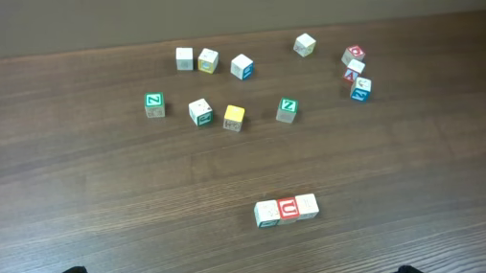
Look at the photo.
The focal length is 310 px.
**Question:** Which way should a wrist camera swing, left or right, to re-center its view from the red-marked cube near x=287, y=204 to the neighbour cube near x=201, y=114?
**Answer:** left

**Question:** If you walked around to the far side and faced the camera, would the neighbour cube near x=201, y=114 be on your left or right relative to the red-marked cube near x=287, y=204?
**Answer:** right

